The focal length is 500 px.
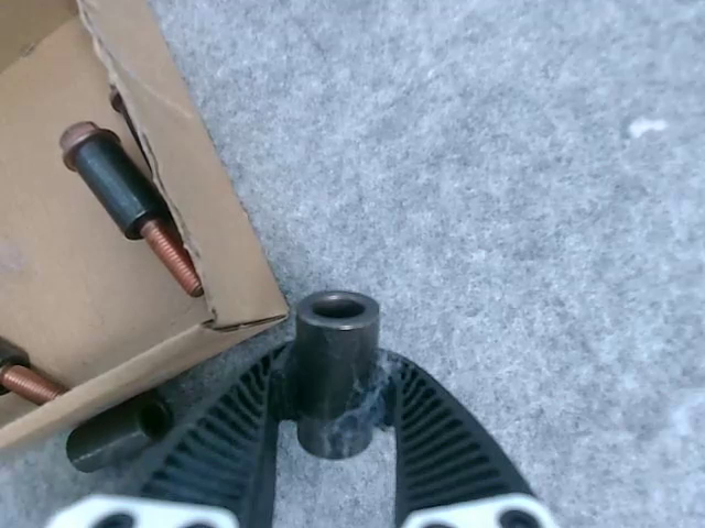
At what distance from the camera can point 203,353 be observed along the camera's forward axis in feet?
0.517

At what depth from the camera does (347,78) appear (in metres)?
0.170

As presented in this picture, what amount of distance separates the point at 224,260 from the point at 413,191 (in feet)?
0.212

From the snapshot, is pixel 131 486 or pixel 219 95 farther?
pixel 219 95

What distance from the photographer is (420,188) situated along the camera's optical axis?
0.537ft

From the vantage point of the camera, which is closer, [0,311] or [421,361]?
[421,361]

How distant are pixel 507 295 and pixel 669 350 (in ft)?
0.156

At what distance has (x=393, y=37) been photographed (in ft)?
0.545

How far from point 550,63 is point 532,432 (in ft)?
0.375

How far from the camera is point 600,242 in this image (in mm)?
150

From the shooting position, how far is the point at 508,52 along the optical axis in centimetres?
15.7

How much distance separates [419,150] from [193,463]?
117mm

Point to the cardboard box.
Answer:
(210,220)

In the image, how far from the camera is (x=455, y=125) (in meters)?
0.161

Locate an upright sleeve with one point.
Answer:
(336, 331)

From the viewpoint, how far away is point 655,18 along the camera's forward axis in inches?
5.74

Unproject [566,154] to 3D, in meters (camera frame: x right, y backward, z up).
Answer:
(0.062, -0.152, 0.034)

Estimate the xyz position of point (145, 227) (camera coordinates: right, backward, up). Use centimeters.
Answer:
(-6.3, -14.4, 1.1)

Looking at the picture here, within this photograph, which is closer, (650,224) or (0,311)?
(650,224)
